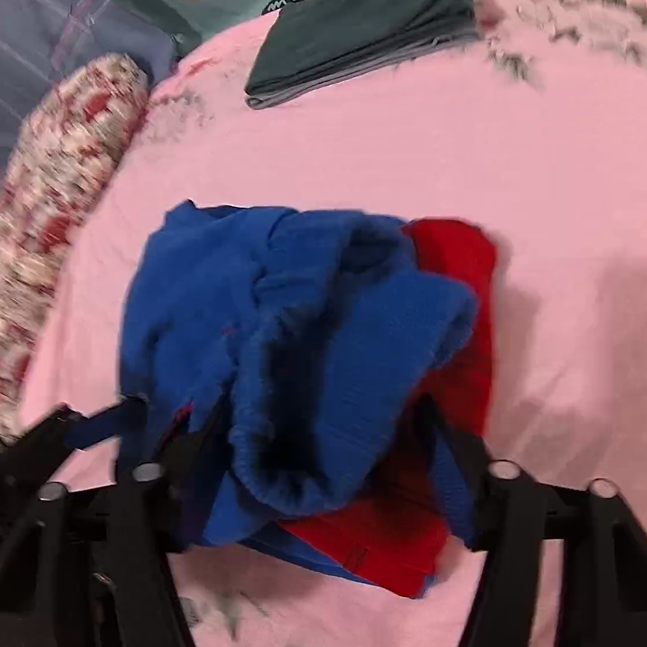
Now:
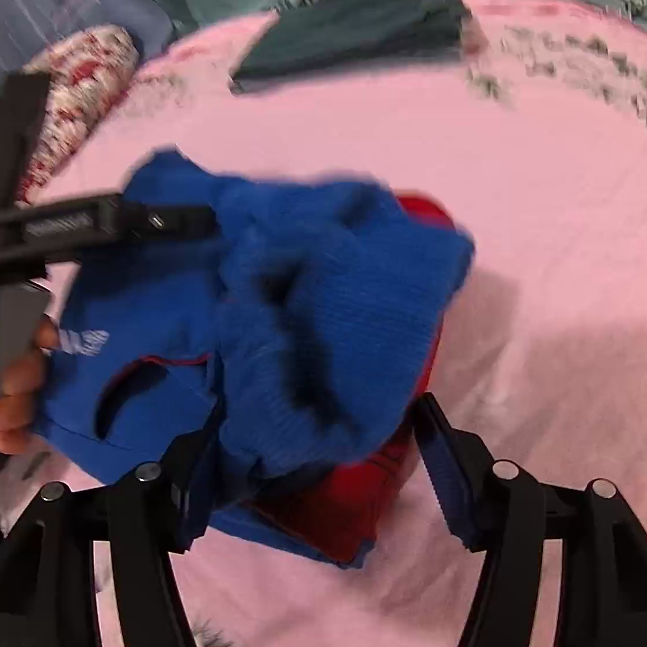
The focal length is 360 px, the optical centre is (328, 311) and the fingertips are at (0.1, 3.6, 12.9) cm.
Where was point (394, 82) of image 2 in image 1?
[416, 74]
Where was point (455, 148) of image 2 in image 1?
[491, 150]
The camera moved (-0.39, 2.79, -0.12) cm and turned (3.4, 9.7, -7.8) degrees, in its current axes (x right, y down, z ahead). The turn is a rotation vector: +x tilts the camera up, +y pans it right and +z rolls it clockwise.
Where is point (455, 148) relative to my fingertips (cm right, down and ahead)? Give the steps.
Match in image 1: (491, 150)
Lens distortion: noticeable, but triangulation still works here
With the camera's turn undone = (491, 150) rotated by (-3.4, -9.7, 7.8) degrees = (436, 201)
Disparity in y = 201 - 148 = 53 px
Pixels from centre = 201 - 311 = -110 px
Depth = (focal length * move down - pixels from centre * move ahead) / disparity = (360 * 2.79 - (-110) * (-0.12)) / 53 = (1004.4 - 13.2) / 53 = 991.2 / 53 = 18.7 cm
Right of the camera ~ 7.5 cm
Down from the camera ~ -9.7 cm
From the fingertips = (right, down, depth) - fingertips = (7.5, -9.7, 18.7) - (0.1, 3.6, 12.9) = (7.4, -13.3, 5.8) cm
Between the fingers? no
